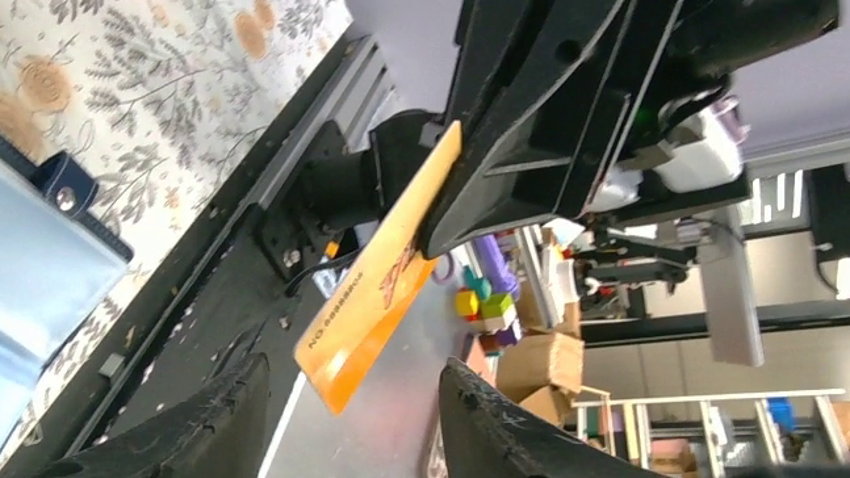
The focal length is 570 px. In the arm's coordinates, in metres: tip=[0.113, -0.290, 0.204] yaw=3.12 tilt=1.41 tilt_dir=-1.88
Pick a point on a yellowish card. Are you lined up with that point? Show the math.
Yellowish card: pixel (342, 342)
Spot straight below the gripper: (327, 369)
Gap right in the image ≈ 0.002 m
Gap up in the image ≈ 0.007 m
Image right, in the arm's axes = (cos(yaw), sin(yaw)) = (cos(3.12), sin(3.12)) = (-1.000, 0.022)
Image up, in the arm's axes = (-sin(yaw), cos(yaw)) = (-0.022, -1.000)
Move = gap right × image right + gap up × image up = 0.002 × (-1.000, 0.022) + 0.007 × (-0.022, -1.000) = (-0.002, -0.007) m
Target = tip + move = (0.113, -0.290) + (-0.002, -0.007) = (0.111, -0.297) m
Length of the move = √((-0.002)² + (-0.007)²) = 0.007 m
Lined up (within 0.02 m)? 0.007 < 0.02, so yes
